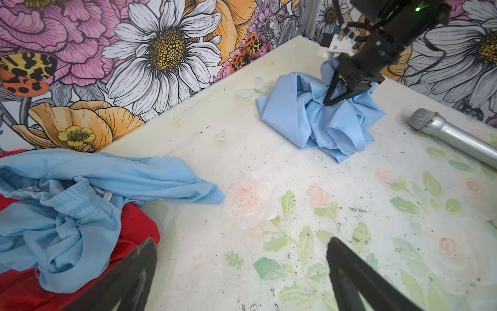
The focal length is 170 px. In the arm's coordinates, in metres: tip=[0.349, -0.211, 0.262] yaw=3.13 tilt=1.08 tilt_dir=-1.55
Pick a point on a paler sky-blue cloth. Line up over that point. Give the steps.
Paler sky-blue cloth: at (330, 128)
Where the gripper would land: (250, 271)
Gap right in the image: about 0.178 m
Gap up in the image: about 0.234 m
Image right, in the arm's axes = (cos(yaw), sin(yaw)) = (cos(3.13), sin(3.13)) = (-1.000, 0.012)
Image up, in the arm's axes = (-sin(yaw), cos(yaw)) = (-0.012, -1.000)
Move = gap right * image right + gap up * image up = 0.178 * (-1.000, 0.012) + 0.234 * (-0.012, -1.000) = (-0.181, -0.232) m
Goal = tip + move = (0.349, -0.211) + (-0.181, -0.232) = (0.168, -0.443) m
Length of the move = sqrt((-0.181)^2 + (-0.232)^2) = 0.294 m
Lined up before moving (within 0.02 m)? 0.294 >= 0.02, so no
